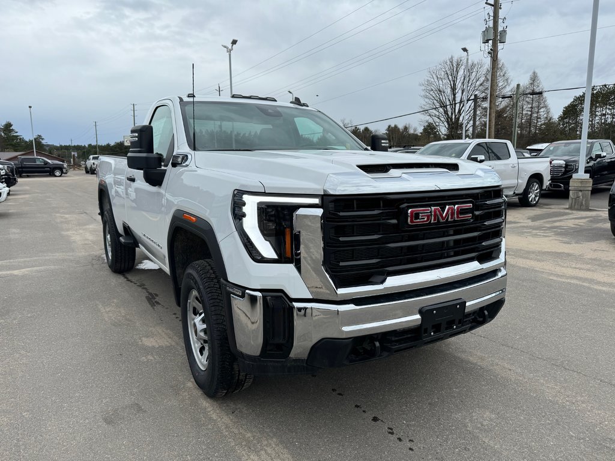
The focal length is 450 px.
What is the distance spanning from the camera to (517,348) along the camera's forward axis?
11.6 ft

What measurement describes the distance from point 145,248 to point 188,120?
1509mm

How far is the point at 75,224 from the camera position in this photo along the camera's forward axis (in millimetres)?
10617

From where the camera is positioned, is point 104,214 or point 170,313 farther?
point 104,214

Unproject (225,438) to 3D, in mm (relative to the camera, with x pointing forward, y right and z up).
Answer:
(2434, -446, -1133)

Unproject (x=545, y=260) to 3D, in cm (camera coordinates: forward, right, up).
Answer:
(650, 347, -43)

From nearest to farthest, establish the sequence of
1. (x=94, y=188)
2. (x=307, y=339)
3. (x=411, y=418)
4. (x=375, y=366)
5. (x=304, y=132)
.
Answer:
(x=307, y=339) < (x=411, y=418) < (x=375, y=366) < (x=304, y=132) < (x=94, y=188)

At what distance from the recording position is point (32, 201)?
16.6 metres

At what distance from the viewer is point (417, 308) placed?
92.7 inches

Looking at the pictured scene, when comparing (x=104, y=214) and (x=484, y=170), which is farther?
(x=104, y=214)

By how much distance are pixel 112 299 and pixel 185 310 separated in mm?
2247

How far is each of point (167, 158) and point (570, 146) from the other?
51.1 ft

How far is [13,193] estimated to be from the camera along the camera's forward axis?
20.7 m

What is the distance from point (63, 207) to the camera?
14188 millimetres

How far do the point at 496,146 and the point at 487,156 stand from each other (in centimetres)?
61

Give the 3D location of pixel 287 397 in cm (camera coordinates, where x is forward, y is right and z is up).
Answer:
(286, -12, -107)

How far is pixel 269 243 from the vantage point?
2209 mm

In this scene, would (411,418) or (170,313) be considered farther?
(170,313)

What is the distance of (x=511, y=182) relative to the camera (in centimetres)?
1180

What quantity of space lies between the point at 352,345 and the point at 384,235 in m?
0.58

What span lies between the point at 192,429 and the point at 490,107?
918 inches

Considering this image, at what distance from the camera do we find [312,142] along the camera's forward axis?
12.9 feet

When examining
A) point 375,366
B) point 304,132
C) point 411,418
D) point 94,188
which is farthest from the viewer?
point 94,188
